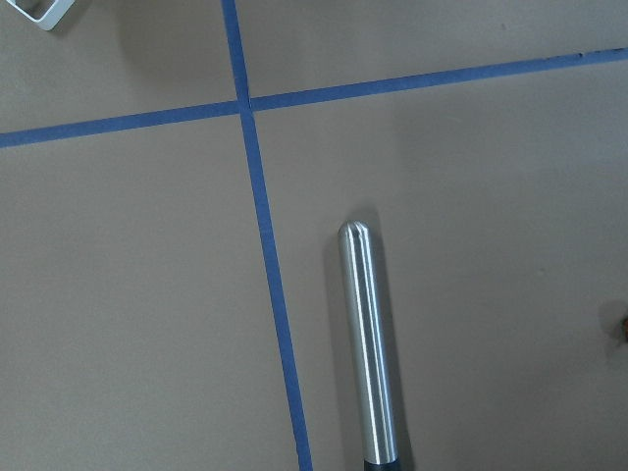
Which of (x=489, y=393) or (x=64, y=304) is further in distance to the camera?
(x=489, y=393)

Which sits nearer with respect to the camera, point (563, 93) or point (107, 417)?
point (107, 417)

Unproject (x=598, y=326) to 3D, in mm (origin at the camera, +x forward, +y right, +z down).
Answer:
(361, 225, 70)

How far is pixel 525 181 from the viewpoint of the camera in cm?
35.4

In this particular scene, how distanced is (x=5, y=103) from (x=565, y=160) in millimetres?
417

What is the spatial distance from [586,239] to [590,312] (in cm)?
5.8

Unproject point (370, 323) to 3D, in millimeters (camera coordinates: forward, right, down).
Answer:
(332, 41, 62)

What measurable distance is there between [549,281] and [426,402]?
0.443ft

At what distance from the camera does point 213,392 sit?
1.104ft

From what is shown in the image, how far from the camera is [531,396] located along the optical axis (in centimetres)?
35.8

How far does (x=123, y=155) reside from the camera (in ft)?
1.075

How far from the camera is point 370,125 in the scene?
1.124ft

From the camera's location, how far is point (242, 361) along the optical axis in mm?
338

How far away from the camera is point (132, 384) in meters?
0.331

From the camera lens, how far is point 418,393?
0.350 m

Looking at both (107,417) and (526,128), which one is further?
(526,128)

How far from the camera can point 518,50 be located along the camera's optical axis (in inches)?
13.83

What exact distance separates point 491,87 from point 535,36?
54 mm

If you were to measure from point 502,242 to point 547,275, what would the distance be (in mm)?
44

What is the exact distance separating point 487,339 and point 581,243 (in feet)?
0.349

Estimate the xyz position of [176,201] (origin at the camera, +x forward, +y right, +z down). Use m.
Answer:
(0.331, -0.100, -0.027)
